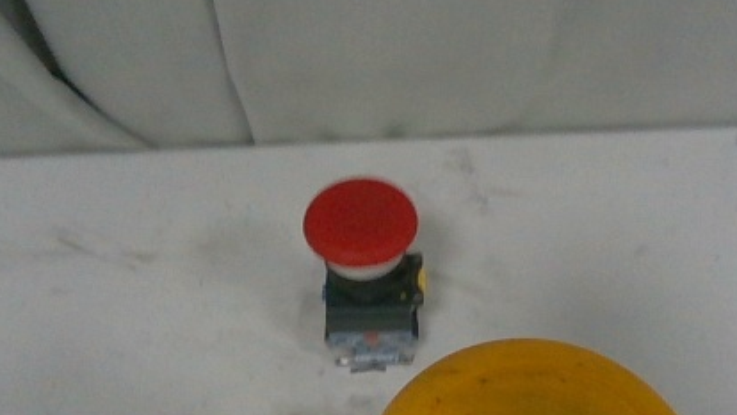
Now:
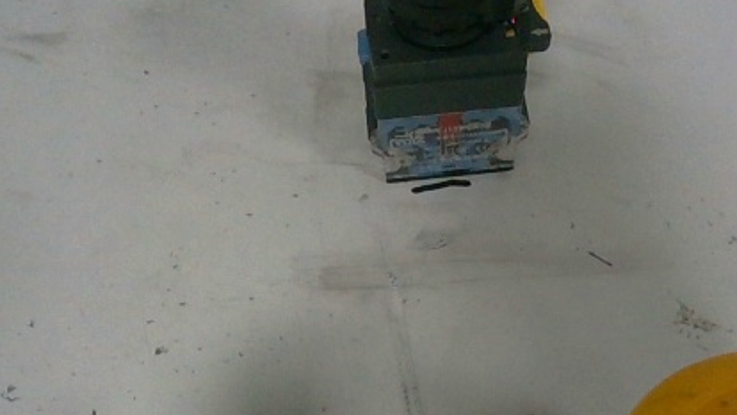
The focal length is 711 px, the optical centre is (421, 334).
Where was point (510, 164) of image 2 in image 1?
[411, 358]
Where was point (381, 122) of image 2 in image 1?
[332, 334]
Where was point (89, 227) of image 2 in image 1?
[156, 376]
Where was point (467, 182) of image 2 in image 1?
[383, 368]
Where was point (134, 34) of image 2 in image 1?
[197, 258]
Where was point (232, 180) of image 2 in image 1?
[244, 355]
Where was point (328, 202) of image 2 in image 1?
[300, 373]
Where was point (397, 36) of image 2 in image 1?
[341, 295]
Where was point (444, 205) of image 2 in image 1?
[367, 381]
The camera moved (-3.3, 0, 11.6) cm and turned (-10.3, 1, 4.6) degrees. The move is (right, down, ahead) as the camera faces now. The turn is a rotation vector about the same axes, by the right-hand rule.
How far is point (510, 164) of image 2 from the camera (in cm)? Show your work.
Same point in image 1: (411, 358)
Lens distortion: small
Without the rotation = (411, 358) rotated by (10.3, -1, -4.6) degrees = (395, 231)
Shift in x = 395 − 510 = -115 px
Pixels from centre = 395 − 421 = -26 px
Depth = (focal length × move right − pixels from centre × move ahead) ÷ shift = (711 × (-3.3) − (-26) × 11.6) ÷ (-115) = (-2346.3 − (-301.6)) ÷ (-115) = -2044.7 ÷ (-115) = 17.8 cm
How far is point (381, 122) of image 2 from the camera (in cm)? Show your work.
Same point in image 1: (332, 334)
Lens distortion: small
Without the rotation = (332, 334) rotated by (10.3, -1, -4.6) degrees = (313, 213)
Shift in y = 213 − 122 = 91 px
Pixels from centre = 213 − 334 = -121 px
Depth = (focal length × move down − pixels from centre × move ahead) ÷ shift = (711 × 0 − (-121) × 11.6) ÷ 91 = (0 − (-1403.6)) ÷ 91 = 1403.6 ÷ 91 = 15.4 cm
